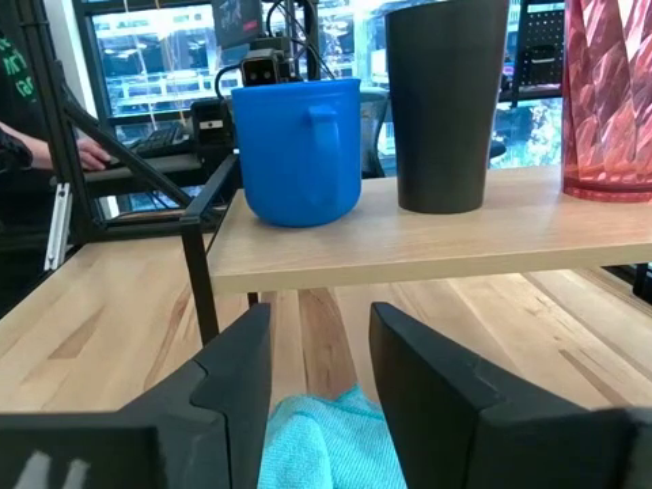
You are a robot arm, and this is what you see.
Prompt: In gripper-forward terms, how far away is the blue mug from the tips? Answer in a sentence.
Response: It's 17.2 centimeters.

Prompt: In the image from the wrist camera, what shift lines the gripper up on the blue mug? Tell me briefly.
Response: Approximately 0.4 centimeters to the left and 3.5 centimeters up.

